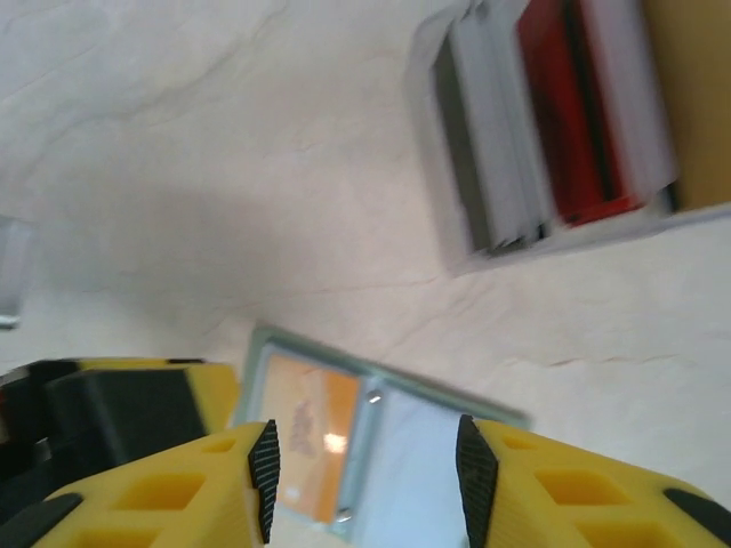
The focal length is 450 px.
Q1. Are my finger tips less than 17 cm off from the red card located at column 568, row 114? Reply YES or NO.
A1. YES

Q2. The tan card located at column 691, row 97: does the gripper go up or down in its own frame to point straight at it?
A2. up

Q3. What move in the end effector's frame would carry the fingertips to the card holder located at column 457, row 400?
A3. 4.8 cm to the right, 8.6 cm down and 11.0 cm forward

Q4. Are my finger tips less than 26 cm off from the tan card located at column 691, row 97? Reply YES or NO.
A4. YES

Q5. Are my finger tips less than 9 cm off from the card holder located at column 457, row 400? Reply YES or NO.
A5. NO

